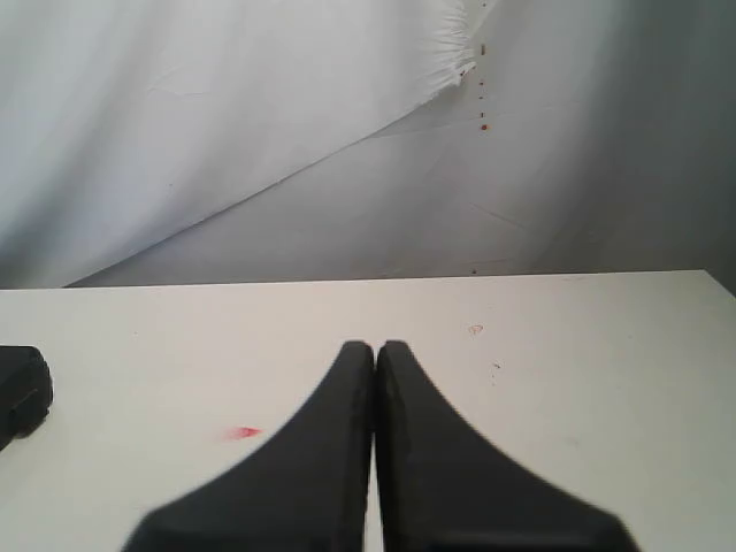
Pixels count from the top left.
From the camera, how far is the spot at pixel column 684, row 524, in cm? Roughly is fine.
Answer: 35 centimeters
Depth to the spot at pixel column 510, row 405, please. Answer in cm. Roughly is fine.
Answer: 47 centimeters
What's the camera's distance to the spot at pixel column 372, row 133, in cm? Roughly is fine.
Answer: 89 centimeters
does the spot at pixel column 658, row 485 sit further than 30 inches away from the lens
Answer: no
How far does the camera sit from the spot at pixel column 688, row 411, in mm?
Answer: 450 millimeters
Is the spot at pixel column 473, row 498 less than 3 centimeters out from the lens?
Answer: no
